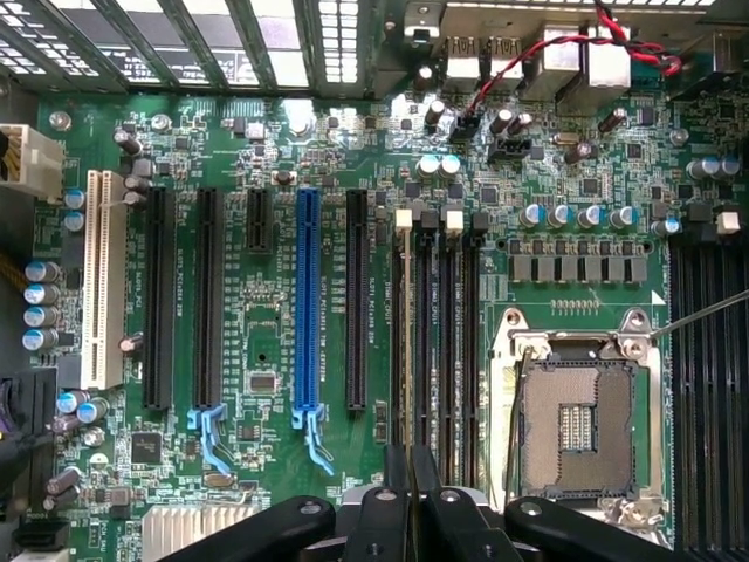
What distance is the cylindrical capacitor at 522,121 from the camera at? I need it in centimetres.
~19 cm
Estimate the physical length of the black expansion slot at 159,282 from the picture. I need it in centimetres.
~9 cm
